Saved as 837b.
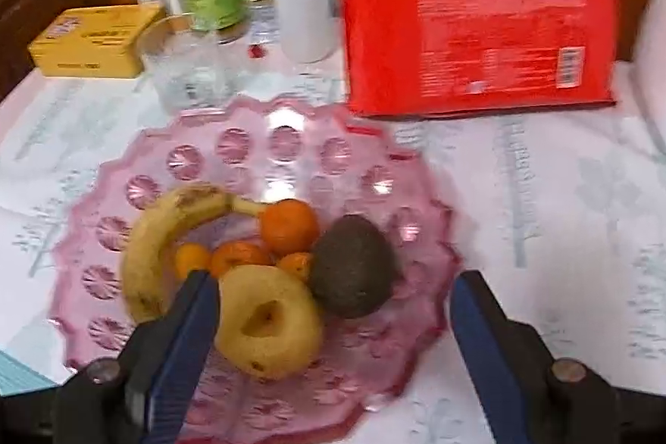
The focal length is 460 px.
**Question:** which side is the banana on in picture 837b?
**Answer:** Left

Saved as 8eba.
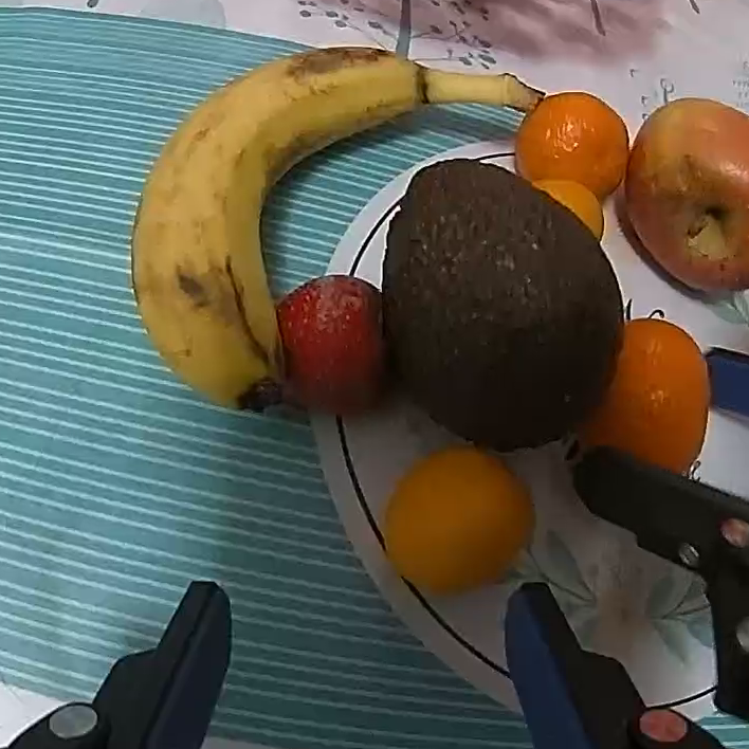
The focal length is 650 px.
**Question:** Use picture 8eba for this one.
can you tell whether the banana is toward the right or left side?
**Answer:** Left

